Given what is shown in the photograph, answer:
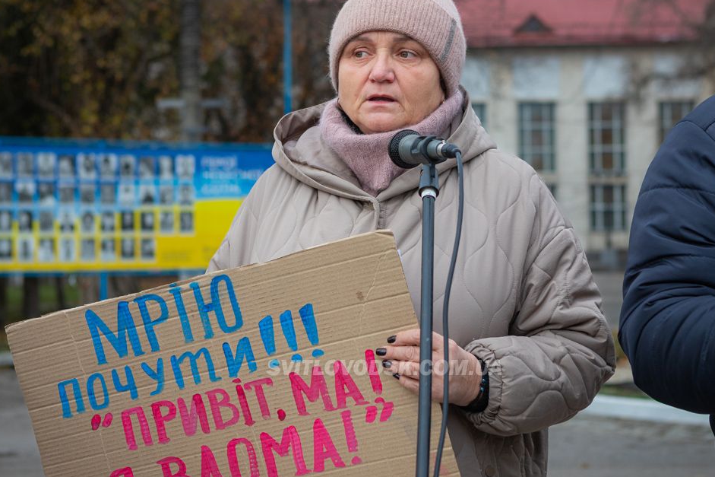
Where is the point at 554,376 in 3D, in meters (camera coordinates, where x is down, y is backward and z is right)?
(0.30, -2.30, 0.43)

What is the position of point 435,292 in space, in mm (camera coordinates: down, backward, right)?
(118, -2318, 170)

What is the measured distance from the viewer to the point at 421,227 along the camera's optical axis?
236cm

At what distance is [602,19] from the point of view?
165 ft

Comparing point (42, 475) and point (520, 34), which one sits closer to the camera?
point (42, 475)

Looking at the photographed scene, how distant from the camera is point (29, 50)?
1693cm

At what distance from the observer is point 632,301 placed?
74.4 inches

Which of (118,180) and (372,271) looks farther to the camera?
(118,180)

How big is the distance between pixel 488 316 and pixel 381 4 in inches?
31.3

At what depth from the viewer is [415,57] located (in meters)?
2.58

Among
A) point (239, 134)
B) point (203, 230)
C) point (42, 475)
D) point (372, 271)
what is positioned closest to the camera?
point (372, 271)

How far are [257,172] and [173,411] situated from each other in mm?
11010

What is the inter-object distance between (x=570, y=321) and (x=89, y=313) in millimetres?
1076

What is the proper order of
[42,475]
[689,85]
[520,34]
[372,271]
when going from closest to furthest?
1. [372,271]
2. [42,475]
3. [689,85]
4. [520,34]

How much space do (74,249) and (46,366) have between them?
10.9 m

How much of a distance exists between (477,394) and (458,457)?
179 millimetres

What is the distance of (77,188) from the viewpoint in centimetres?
1301

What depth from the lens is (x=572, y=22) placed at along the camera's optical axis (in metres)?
50.1

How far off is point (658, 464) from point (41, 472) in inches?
172

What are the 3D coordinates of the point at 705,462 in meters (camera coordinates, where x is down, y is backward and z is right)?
(1.60, -7.50, 2.48)

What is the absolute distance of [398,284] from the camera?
2195mm

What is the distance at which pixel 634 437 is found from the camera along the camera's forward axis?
8571 mm
